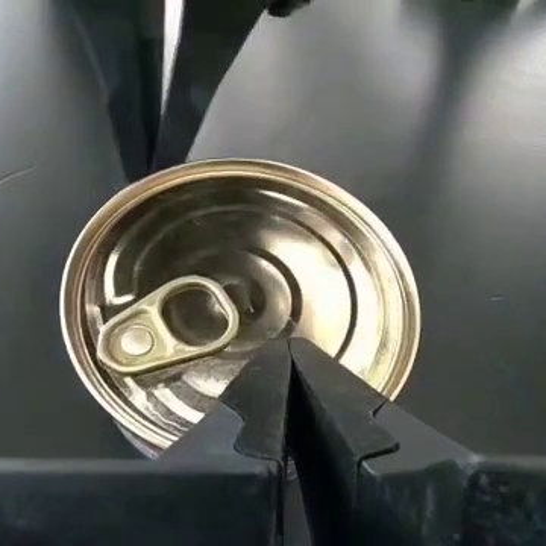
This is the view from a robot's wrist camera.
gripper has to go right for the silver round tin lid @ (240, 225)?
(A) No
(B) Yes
(A) No
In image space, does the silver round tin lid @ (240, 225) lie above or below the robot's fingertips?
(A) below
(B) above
(B) above
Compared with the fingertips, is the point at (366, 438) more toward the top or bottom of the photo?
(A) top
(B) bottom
(B) bottom
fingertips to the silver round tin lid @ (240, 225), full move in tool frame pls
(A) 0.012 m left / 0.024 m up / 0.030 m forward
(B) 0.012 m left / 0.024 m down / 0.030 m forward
(A) 0.012 m left / 0.024 m up / 0.030 m forward
